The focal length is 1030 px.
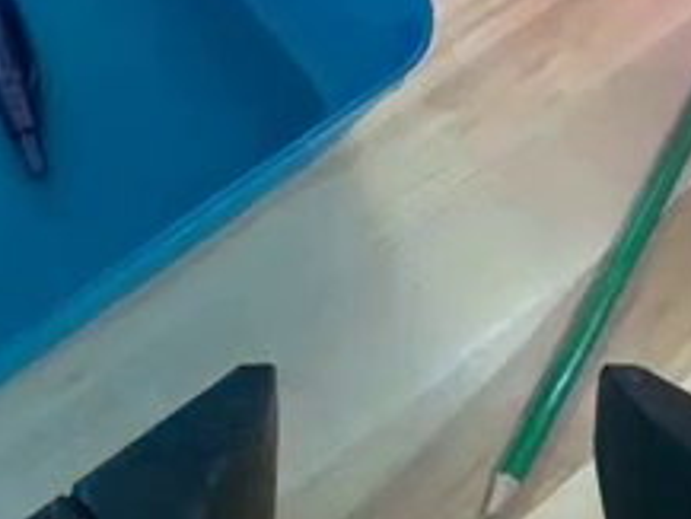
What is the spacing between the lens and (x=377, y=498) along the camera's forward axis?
279 mm

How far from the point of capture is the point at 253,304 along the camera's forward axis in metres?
0.286

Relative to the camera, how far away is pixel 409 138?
0.308m

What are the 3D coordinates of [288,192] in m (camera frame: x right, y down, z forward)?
(-0.016, -0.019, 0.296)

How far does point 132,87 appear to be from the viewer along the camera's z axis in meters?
0.293

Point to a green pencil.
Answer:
(612, 278)

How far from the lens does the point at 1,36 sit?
27.9cm

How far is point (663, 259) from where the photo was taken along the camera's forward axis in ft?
1.032

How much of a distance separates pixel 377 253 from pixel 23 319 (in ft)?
0.323

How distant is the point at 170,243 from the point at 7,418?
8.0cm

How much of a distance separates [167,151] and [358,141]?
5.6cm

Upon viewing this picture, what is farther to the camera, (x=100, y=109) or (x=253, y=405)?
(x=100, y=109)

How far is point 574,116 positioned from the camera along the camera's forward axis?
0.320m

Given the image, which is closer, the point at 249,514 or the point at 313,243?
the point at 249,514

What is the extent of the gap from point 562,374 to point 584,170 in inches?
2.54

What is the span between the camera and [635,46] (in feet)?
1.087

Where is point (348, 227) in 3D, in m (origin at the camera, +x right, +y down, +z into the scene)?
(0.001, -0.009, 0.297)
